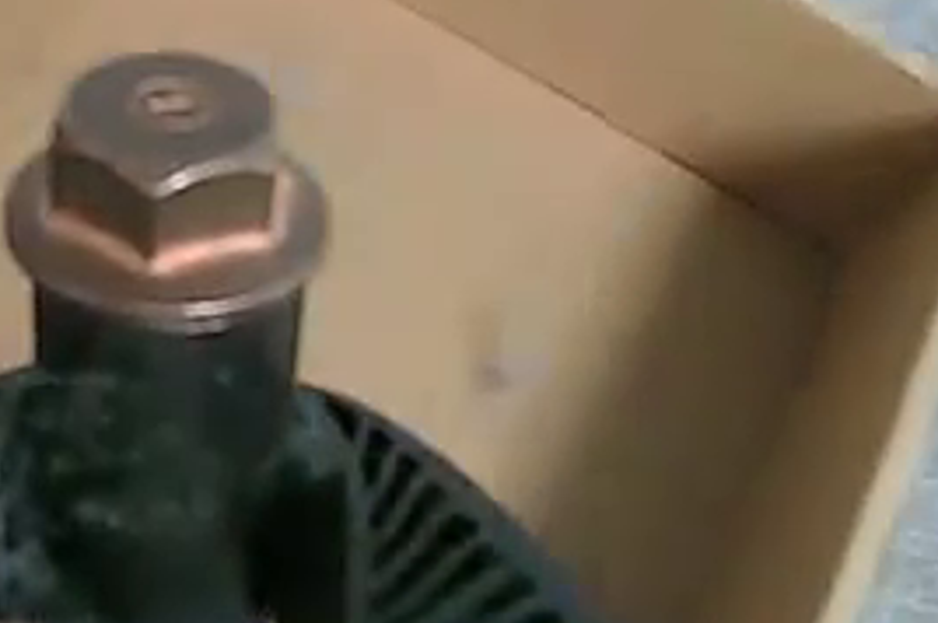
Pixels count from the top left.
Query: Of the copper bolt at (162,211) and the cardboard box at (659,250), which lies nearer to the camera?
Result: The nearer one is the copper bolt.
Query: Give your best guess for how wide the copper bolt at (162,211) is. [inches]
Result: I'd estimate 0.7 inches.
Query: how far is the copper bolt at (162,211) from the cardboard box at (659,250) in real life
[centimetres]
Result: Close to 20.4 centimetres.
